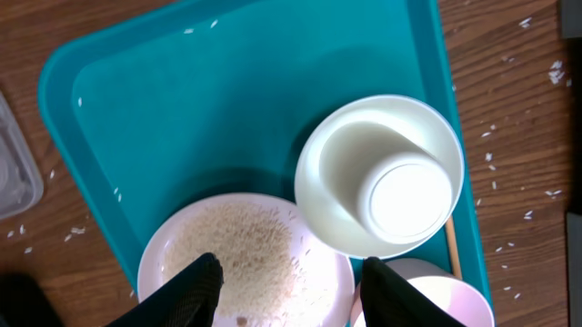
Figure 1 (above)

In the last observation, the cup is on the right.
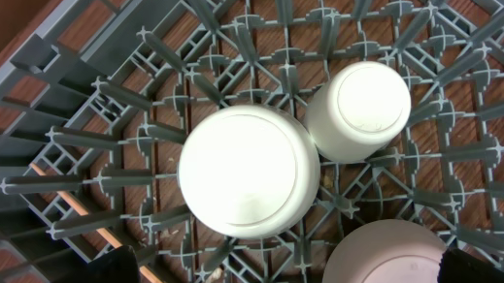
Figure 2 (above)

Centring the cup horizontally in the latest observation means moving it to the left.
